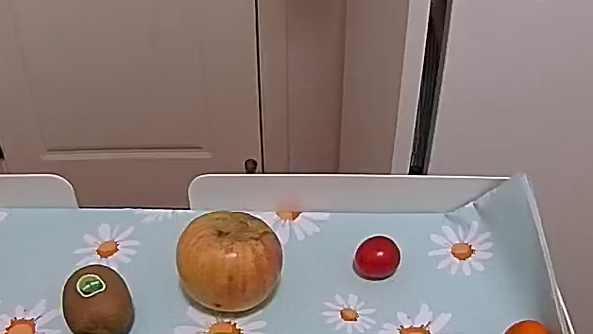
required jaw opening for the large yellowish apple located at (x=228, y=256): 7 cm.
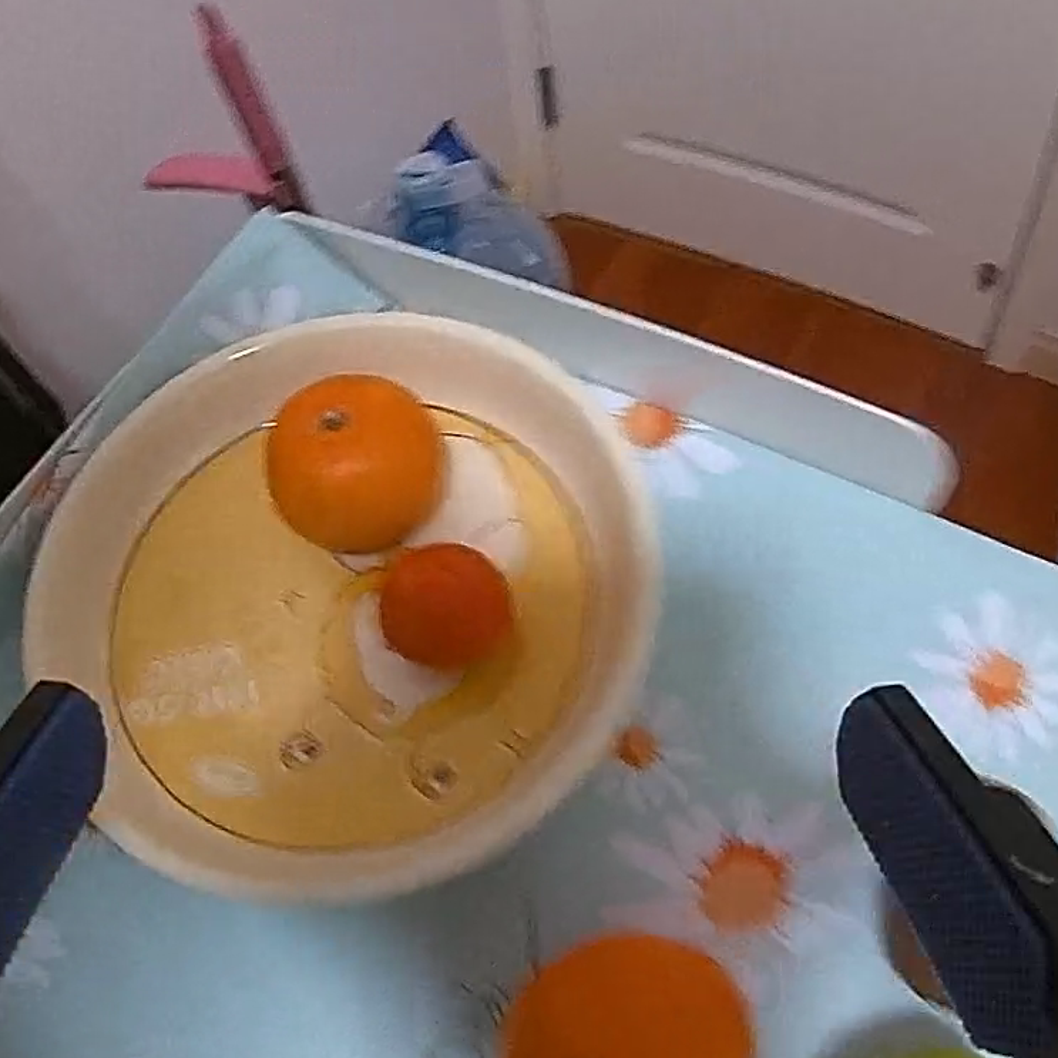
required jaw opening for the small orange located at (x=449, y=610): 4 cm.
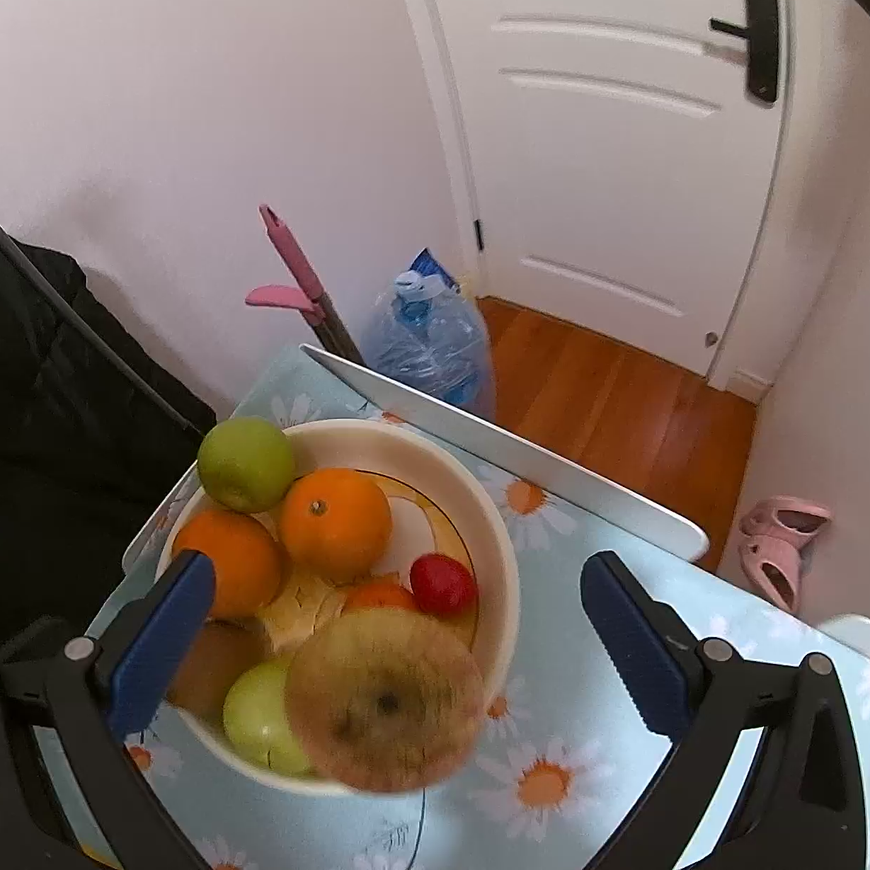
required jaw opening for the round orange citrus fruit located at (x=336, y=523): 6 cm.
